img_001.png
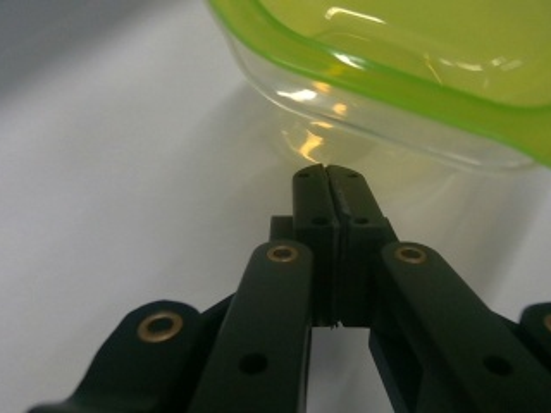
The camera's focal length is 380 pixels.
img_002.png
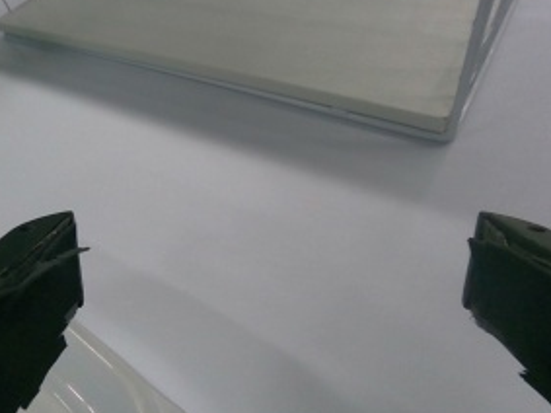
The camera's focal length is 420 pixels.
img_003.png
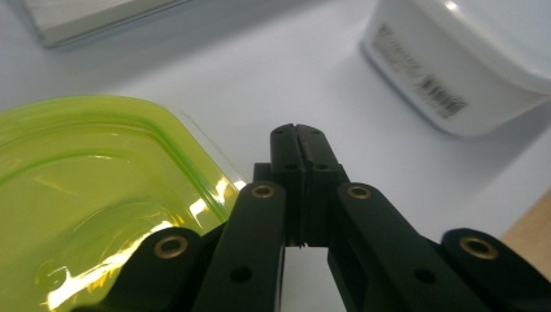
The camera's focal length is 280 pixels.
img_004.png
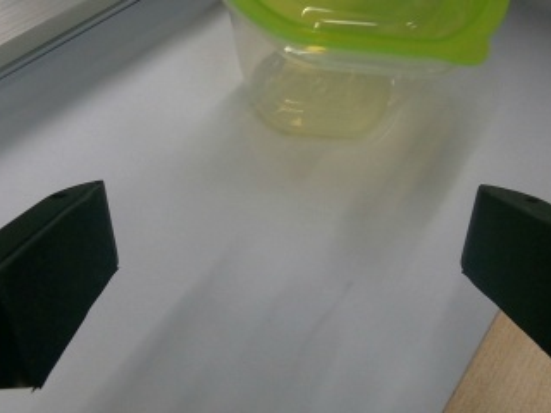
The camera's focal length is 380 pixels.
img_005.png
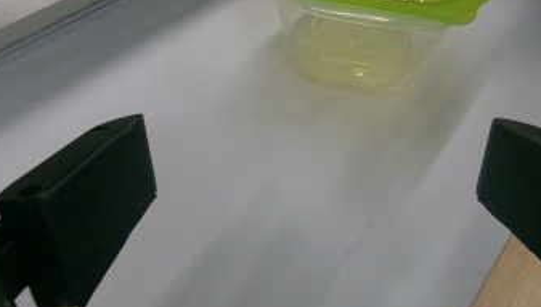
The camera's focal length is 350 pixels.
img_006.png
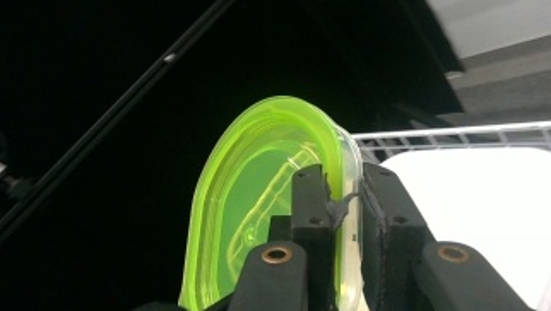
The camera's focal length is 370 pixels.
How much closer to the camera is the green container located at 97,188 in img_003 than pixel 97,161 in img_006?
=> 92.1 centimetres.
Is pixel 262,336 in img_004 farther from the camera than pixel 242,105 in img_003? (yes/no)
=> No.
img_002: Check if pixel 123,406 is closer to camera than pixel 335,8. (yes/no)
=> Yes.
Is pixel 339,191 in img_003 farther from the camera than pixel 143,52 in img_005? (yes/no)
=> No.
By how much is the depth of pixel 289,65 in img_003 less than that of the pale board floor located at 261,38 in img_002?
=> 8.9 centimetres.
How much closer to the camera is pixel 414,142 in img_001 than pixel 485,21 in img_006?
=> 148.7 centimetres.
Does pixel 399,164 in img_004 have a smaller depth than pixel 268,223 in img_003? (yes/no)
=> No.
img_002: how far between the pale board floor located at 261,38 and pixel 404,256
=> 17.3 centimetres.
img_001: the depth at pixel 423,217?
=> 12.0 centimetres.
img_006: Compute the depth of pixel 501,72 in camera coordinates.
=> 160.9 centimetres.
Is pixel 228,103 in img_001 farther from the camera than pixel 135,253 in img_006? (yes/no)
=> No.
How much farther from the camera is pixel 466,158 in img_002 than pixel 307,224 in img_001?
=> 13.4 centimetres.
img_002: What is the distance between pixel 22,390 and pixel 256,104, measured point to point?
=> 21.9 centimetres.
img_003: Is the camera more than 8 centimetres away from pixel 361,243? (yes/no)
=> No.
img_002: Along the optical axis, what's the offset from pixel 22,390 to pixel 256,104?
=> 19.6 centimetres.
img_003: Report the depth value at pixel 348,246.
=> 7.0 centimetres.
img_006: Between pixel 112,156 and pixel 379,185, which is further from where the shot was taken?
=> Pixel 112,156.
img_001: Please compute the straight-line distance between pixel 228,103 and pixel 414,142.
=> 6.5 centimetres.
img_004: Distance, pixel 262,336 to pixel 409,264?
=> 6.1 centimetres.
